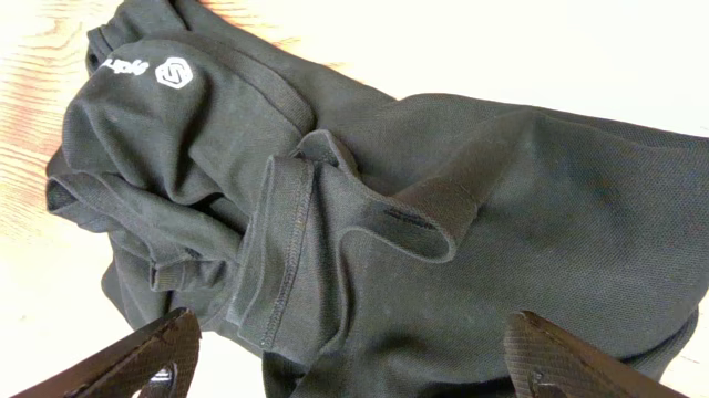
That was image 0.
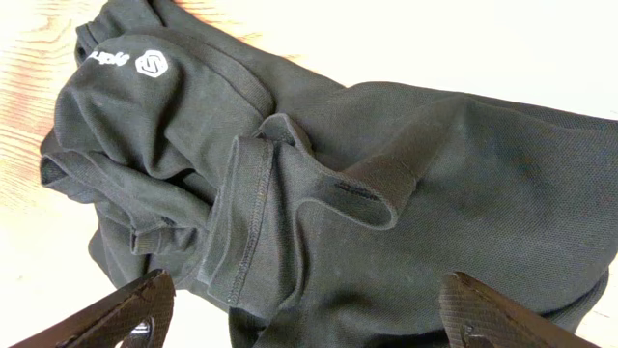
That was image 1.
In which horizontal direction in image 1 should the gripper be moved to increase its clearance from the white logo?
right
